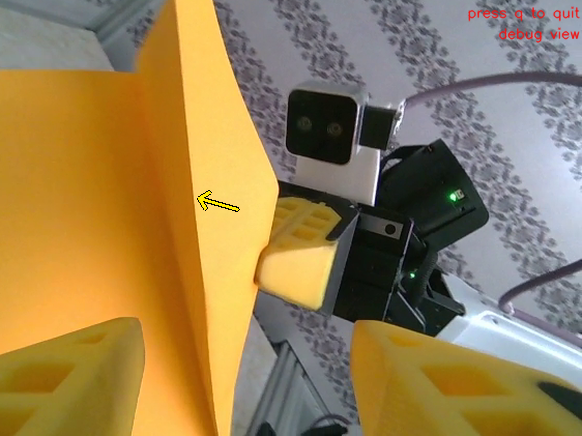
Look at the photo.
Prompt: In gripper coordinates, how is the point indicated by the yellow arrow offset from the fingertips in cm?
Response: 1.6 cm to the left, 1.1 cm up, 5.0 cm forward

